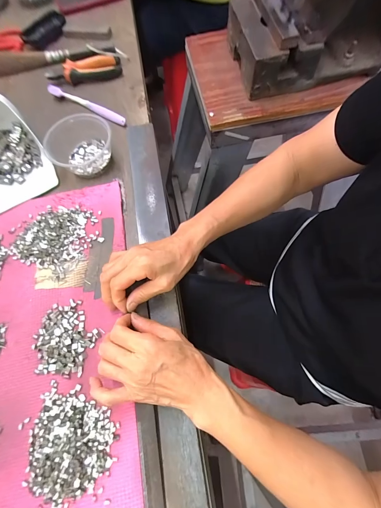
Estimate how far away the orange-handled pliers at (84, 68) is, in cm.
49.3
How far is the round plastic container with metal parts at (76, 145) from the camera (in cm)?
40.5
